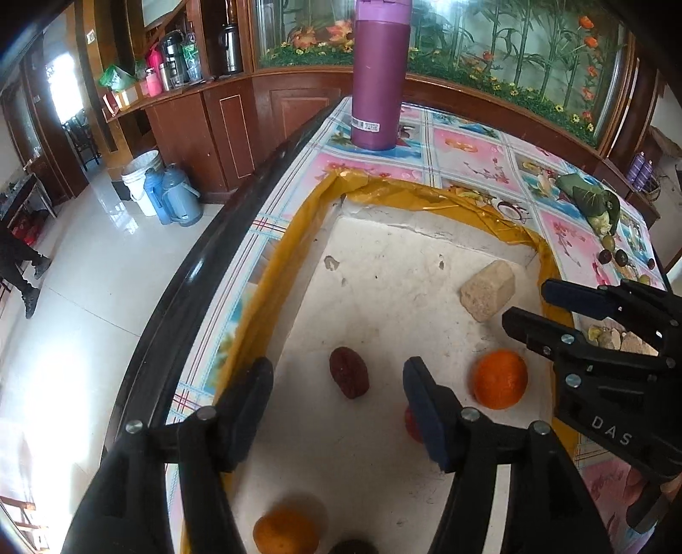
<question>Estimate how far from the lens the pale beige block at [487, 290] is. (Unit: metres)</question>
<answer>Close to 0.148 metres.</answer>
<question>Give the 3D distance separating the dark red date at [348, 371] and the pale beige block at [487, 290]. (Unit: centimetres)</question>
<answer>That's roughly 10.2 centimetres.</answer>
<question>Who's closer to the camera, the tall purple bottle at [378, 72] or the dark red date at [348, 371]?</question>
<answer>Closer: the dark red date</answer>
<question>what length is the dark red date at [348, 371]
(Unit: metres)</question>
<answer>Best guess, 0.030 metres.</answer>
